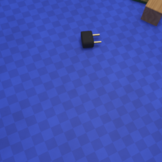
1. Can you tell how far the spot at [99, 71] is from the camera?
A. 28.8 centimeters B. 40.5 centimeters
B. 40.5 centimeters
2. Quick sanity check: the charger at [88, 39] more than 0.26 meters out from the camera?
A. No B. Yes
B. Yes
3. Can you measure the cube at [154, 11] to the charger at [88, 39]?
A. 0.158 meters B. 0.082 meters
A. 0.158 meters
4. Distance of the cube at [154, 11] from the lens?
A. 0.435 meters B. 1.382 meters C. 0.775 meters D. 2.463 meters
A. 0.435 meters
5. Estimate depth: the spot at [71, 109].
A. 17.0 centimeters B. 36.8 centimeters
B. 36.8 centimeters
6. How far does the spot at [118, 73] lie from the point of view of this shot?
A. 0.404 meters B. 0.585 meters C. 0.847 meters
A. 0.404 meters
